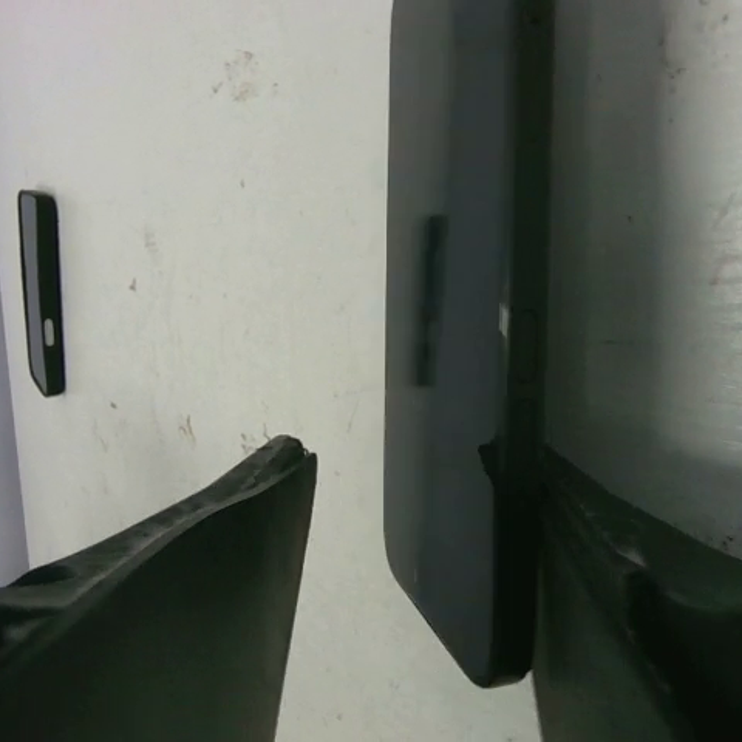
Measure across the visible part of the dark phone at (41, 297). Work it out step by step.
True span ≈ 15.1 cm
Edges: (36, 191), (47, 397)
Span in the image = √((47 − 36)² + (397 − 191)²) = 206 px
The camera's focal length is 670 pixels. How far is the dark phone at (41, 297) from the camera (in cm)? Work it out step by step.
Distance = focal length × true span / span in the image = 670 × 15.1 / 206 = 49.1 cm
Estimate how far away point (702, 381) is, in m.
0.119
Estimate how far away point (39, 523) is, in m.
0.661
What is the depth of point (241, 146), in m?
0.246
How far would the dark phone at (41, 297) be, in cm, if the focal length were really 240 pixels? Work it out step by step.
Distance = focal length × true span / span in the image = 240 × 15.1 / 206 = 17.6 cm
